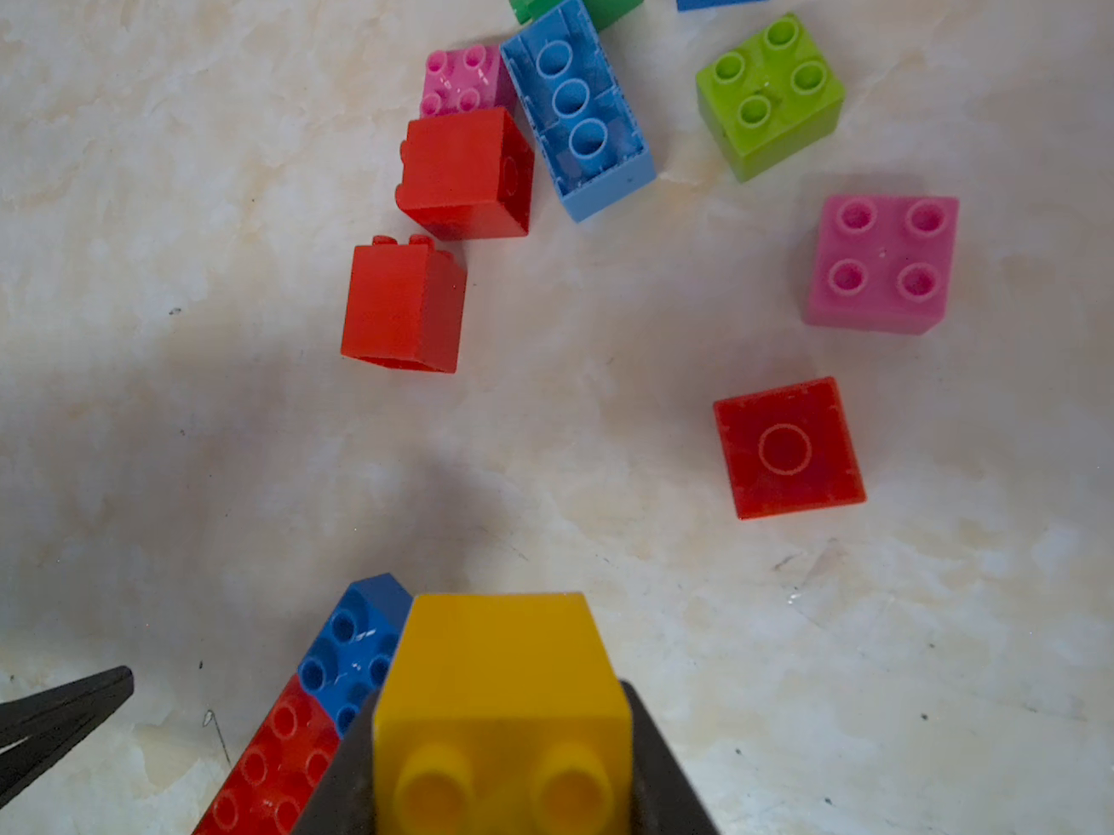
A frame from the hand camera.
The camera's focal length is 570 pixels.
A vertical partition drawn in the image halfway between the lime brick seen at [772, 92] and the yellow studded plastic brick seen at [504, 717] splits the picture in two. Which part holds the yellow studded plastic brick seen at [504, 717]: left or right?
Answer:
Left
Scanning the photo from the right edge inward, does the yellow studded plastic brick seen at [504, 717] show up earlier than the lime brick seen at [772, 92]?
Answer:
No
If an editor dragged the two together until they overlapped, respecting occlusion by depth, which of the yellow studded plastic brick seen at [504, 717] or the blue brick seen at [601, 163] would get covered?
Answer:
The blue brick
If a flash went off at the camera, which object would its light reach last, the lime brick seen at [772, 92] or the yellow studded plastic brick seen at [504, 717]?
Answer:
The lime brick
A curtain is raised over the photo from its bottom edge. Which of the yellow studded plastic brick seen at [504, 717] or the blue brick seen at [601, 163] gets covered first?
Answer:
The yellow studded plastic brick
